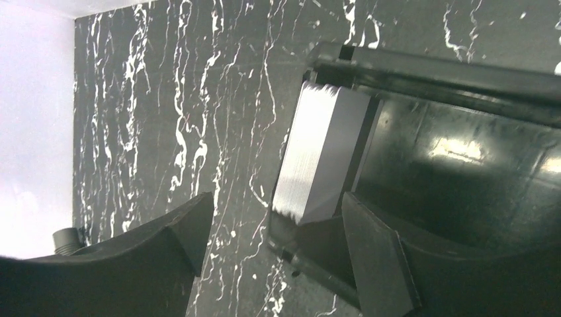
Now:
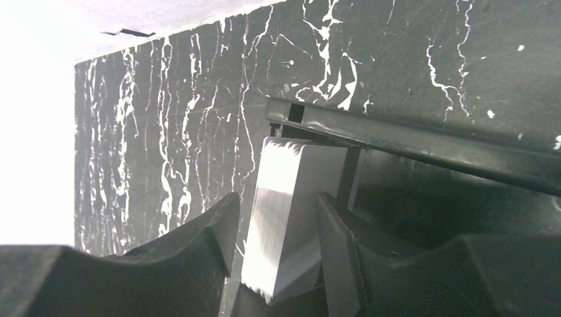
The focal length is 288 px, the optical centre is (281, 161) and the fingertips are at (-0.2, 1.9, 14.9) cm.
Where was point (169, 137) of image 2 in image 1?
[186, 93]
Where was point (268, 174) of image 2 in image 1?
[305, 117]
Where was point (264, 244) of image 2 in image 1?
[296, 178]
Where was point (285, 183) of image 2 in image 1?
[319, 125]
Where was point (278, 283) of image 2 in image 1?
[308, 208]
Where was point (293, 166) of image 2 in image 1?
[329, 106]
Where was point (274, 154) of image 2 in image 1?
[311, 97]
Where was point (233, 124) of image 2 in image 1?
[255, 80]
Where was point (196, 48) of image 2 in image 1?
[219, 6]
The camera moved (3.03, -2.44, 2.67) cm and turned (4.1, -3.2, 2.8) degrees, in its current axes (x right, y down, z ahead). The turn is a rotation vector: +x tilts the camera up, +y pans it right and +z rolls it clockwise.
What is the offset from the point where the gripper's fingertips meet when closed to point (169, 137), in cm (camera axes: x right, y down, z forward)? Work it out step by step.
Match in image 1: (186, 93)
Lens distortion: small
Without the rotation = (186, 93) rotated by (-4.1, 3.2, -2.8) degrees = (202, 120)
Parallax in x = 202 - 169 = 33 px
Pixels from centre = 202 - 281 = -79 px
Depth = (focal length * move right - pixels from centre * move ahead) / parallax = (288 * 3.03 - (-79) * 2.67) / 33 = (872.64 - (-210.93)) / 33 = 1083.57 / 33 = 32.8 cm
Right of the camera = (x - centre x) * depth / focal length = (169 - 281) * 32.8 / 288 = -12.8 cm
Down from the camera = (y - centre y) * depth / focal length = (137 - 161) * 32.8 / 288 = -2.7 cm
From the fingertips = (right, down, depth) - fingertips = (-12.8, -2.7, 32.8) - (-0.2, 1.9, 14.9) = (-12.6, -4.6, 17.9) cm
If I closed now, would that point be between the fingertips? no
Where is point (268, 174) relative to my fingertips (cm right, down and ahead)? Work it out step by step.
Match in image 1: (305, 117)
Lens distortion: small
Without the rotation = (305, 117) rotated by (-4.1, 3.2, -2.8) degrees = (319, 136)
Parallax in x = 319 - 268 = 51 px
Pixels from centre = 319 - 281 = 38 px
Depth = (focal length * move right - pixels from centre * move ahead) / parallax = (288 * 3.03 - 38 * 2.67) / 51 = (872.64 - 101.46) / 51 = 771.18 / 51 = 15.1 cm
Right of the camera = (x - centre x) * depth / focal length = (268 - 281) * 15.1 / 288 = -0.7 cm
Down from the camera = (y - centre y) * depth / focal length = (174 - 161) * 15.1 / 288 = 0.7 cm
From the fingertips = (right, down, depth) - fingertips = (-0.7, 0.7, 15.1) - (-0.2, 1.9, 14.9) = (-0.5, -1.2, 0.2) cm
If I closed now, would that point be between the fingertips? maybe
